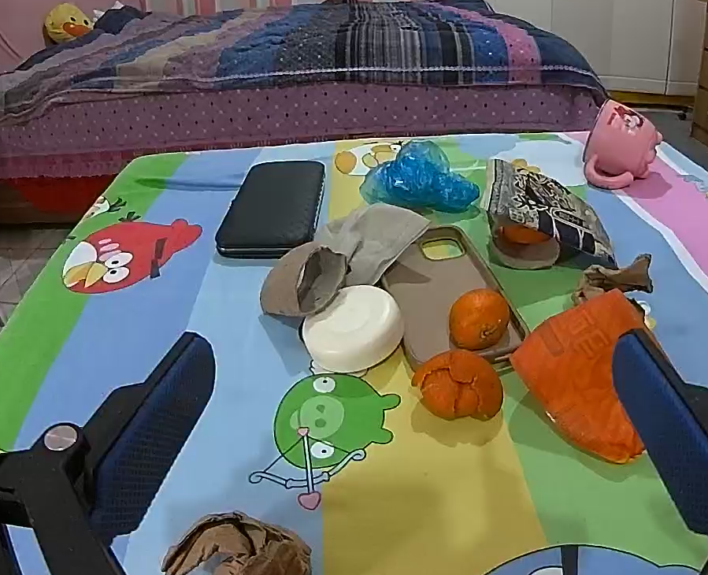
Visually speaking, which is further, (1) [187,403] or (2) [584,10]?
(2) [584,10]

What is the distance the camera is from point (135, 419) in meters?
0.083

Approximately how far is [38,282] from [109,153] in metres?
1.038

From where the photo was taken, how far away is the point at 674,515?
6.97 inches

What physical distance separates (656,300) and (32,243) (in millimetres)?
1758

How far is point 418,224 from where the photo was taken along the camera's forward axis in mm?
351

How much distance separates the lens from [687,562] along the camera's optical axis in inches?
6.10

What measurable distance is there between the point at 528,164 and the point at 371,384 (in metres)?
0.344

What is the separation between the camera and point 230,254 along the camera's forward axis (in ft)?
1.274

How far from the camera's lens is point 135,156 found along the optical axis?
1.245 metres

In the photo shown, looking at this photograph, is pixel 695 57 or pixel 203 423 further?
pixel 695 57

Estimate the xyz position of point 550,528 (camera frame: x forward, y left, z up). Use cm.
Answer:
(19.0, -8.4, -11.4)

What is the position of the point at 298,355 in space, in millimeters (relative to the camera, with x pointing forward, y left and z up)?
(300, 35, -43)

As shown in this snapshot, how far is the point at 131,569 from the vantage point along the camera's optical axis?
0.603ft

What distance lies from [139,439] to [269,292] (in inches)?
9.45

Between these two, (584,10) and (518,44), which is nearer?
(518,44)

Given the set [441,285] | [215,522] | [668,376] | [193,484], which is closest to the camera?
[668,376]

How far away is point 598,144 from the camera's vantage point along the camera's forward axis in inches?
17.53

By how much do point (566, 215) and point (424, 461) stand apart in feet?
0.665

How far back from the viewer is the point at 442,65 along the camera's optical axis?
1093mm

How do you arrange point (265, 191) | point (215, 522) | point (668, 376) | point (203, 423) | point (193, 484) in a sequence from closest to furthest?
1. point (668, 376)
2. point (215, 522)
3. point (193, 484)
4. point (203, 423)
5. point (265, 191)

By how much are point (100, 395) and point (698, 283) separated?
0.429 meters

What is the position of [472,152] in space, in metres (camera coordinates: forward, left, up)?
(0.518, -0.133, 0.150)
